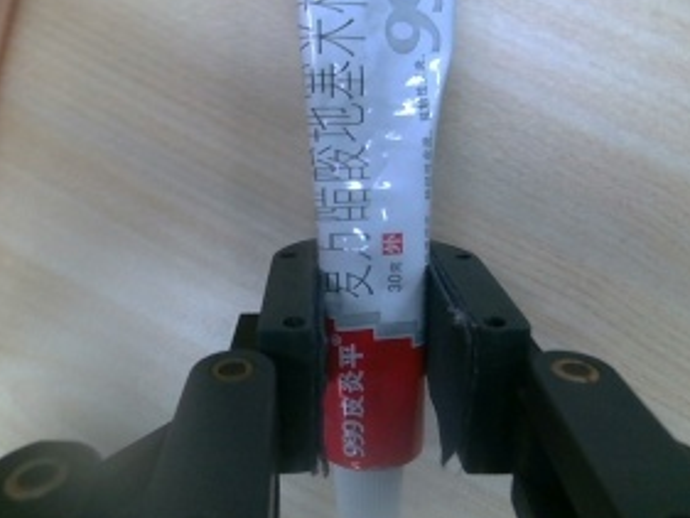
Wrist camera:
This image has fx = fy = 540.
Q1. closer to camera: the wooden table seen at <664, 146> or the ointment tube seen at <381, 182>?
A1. That's the ointment tube.

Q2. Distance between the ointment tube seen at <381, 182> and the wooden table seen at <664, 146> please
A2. Estimated: 6.3 cm.

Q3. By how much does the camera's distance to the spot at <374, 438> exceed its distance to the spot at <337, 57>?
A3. Around 2.2 cm deeper.

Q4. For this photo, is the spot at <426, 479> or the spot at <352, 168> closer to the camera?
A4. That would be the spot at <352, 168>.

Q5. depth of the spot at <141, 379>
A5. Maybe 13.5 cm.

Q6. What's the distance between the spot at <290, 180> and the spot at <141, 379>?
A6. I'd say 6.5 cm.

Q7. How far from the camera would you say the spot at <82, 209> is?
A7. Roughly 12.3 cm from the viewpoint.

